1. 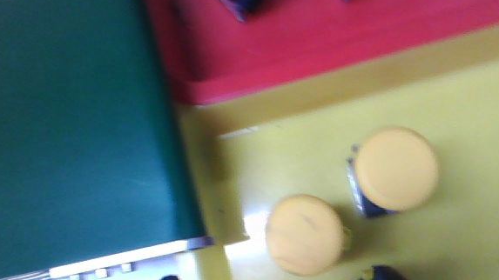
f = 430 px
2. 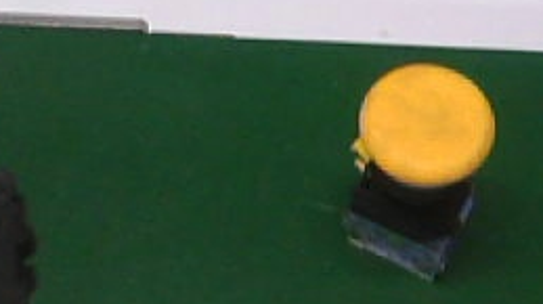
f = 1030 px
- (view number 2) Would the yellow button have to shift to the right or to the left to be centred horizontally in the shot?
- left
